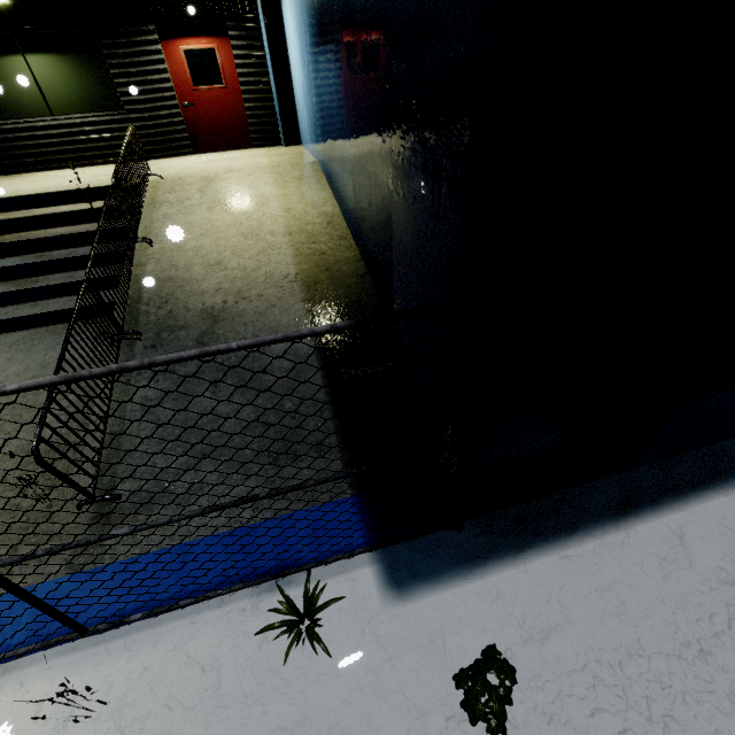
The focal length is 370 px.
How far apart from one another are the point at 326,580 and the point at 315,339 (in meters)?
2.71

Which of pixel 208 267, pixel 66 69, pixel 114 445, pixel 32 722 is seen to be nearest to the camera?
pixel 32 722

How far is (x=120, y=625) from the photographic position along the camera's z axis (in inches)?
100

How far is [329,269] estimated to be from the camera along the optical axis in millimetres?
5488

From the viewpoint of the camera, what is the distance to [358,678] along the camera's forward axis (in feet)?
7.49

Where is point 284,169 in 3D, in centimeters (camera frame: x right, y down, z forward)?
(-172, -408, 757)

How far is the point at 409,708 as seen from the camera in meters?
2.17

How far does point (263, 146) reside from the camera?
9.70 metres

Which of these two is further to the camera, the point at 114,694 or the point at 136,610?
the point at 136,610

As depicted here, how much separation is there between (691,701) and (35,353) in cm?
775

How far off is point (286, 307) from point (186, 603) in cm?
343

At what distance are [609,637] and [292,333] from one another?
2.79 meters

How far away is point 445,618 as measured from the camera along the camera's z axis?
251 centimetres

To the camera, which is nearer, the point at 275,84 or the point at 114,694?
the point at 114,694

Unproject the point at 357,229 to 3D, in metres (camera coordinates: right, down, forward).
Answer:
(-0.15, -2.09, 5.54)

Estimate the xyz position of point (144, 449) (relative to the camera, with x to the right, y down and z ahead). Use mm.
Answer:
(-2225, 818, 3660)

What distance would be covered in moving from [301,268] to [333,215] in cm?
156

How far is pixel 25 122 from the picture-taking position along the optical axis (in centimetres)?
824

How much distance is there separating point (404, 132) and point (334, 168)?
4949 mm

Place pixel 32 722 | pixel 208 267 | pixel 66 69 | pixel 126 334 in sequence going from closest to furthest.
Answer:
1. pixel 32 722
2. pixel 126 334
3. pixel 208 267
4. pixel 66 69

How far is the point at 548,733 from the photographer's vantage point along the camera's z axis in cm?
203

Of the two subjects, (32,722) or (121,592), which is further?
(121,592)

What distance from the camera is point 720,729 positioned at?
197cm
